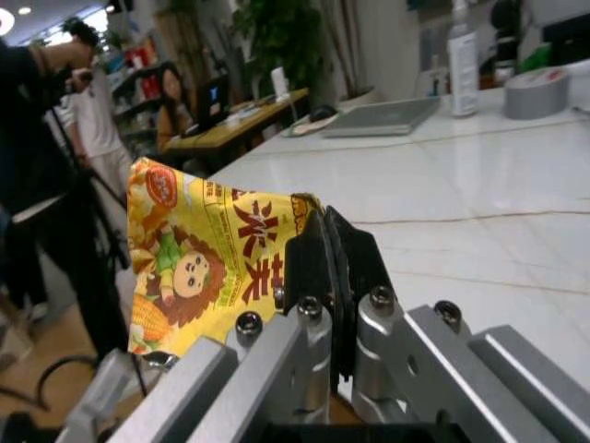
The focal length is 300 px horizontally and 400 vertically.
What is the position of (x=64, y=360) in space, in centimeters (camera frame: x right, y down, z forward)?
(-154.4, 70.6, 200.3)

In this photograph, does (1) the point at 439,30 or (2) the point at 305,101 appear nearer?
(1) the point at 439,30

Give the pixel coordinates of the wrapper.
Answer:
(207,264)

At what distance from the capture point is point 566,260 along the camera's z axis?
12.60 inches

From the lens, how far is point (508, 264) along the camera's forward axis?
0.34 metres

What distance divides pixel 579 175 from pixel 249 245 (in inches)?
19.87

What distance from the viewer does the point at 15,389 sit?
1.96 meters

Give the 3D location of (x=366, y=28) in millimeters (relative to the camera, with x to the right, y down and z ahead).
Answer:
(703, -1366, 2789)

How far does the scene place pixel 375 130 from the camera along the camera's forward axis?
81.4 centimetres

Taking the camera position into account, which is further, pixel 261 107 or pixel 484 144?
pixel 261 107

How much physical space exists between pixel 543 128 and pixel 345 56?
2.54 m

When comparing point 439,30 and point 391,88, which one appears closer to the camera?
point 439,30

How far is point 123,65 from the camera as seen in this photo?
3236 millimetres

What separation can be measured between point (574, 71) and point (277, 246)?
94.4cm

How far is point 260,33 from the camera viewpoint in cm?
295.5

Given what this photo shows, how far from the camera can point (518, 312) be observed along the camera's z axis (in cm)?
29.4

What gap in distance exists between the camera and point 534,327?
10.94 inches

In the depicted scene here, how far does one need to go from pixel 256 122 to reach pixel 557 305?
176.4cm
